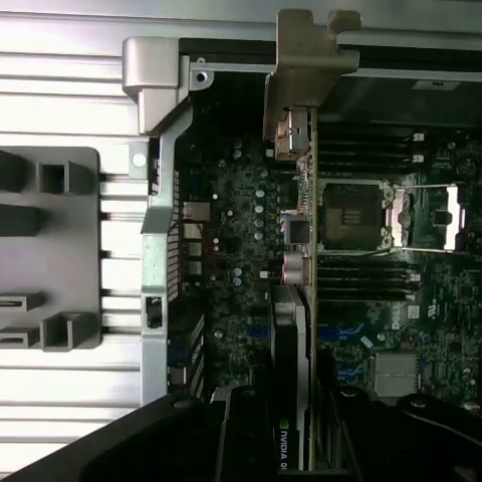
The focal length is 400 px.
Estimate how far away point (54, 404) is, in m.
0.417
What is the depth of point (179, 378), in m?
0.289
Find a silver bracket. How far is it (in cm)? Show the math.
Position in the image: (155, 77)
Endpoints: (156, 37), (156, 134)
Apparent size = 134 - 37 = 97 px
Real size ≈ 5.7 cm
Distance from the camera = focal length × real size / apparent size = 400 × 5.7 / 97 = 23.5 cm
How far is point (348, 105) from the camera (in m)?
0.344
